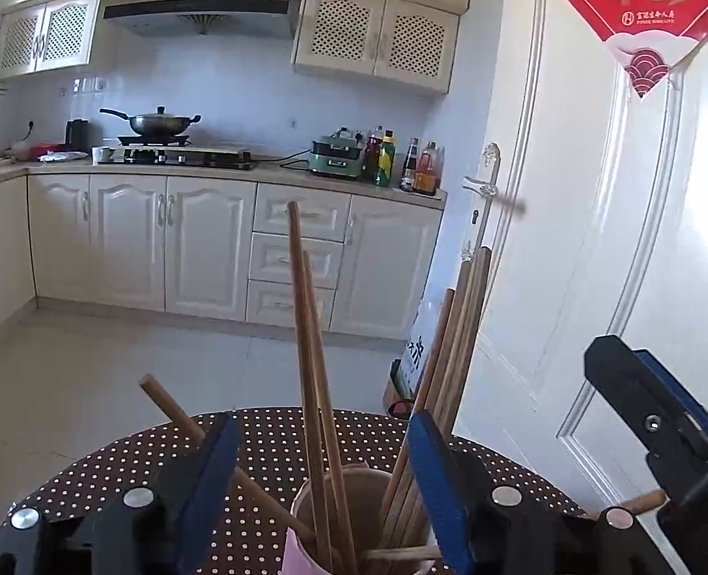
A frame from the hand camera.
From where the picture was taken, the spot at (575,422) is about 19.0 inches away.
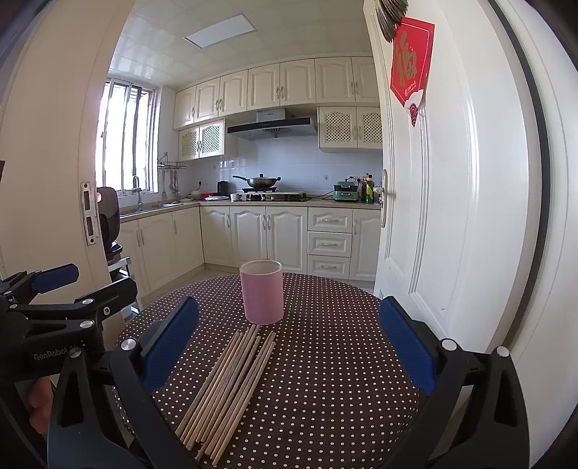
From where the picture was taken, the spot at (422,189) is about 19.9 inches away.
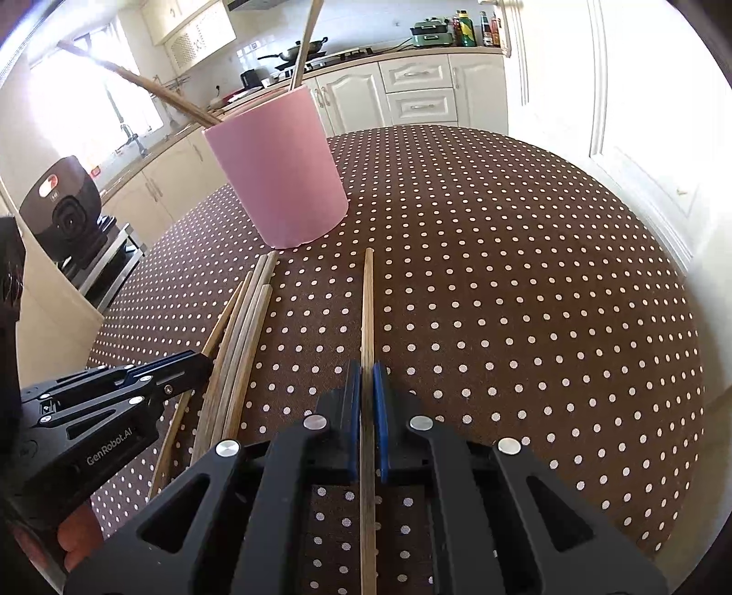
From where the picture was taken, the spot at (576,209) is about 6.5 inches away.
